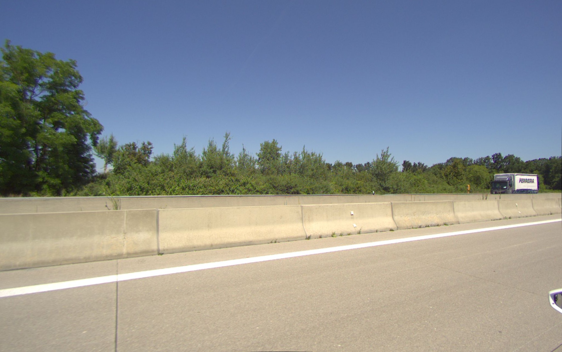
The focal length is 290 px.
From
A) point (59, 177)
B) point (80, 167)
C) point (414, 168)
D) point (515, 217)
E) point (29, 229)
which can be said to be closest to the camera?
point (29, 229)

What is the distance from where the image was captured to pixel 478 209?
1213cm

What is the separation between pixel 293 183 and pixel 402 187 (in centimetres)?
2095

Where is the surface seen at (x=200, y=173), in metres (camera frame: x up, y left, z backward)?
(0.53, 9.37, -32.48)

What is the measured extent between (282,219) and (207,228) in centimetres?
189

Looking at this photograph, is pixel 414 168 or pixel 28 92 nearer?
pixel 28 92

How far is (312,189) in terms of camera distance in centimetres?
3756

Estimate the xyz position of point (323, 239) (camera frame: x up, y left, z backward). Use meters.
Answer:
(-1.44, -0.98, -7.07)

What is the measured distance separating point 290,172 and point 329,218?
29045 mm

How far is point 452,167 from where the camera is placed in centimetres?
6106

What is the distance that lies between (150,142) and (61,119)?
27.7ft

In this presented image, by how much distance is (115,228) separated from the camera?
539 cm

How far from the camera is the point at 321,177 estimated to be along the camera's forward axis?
40591 mm

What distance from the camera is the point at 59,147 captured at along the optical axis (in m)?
23.6

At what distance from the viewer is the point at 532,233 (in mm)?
8586

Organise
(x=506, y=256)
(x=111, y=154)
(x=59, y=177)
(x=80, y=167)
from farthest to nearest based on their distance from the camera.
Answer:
(x=111, y=154) > (x=80, y=167) > (x=59, y=177) > (x=506, y=256)

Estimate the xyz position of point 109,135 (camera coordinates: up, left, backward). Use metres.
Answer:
(4.74, 20.29, -33.76)

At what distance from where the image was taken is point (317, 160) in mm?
44063

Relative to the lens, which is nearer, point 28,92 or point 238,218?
point 238,218

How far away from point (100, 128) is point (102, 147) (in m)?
6.98

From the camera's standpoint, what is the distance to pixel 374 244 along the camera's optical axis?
6656 mm

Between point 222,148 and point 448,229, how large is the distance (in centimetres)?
3097

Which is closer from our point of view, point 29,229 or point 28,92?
point 29,229
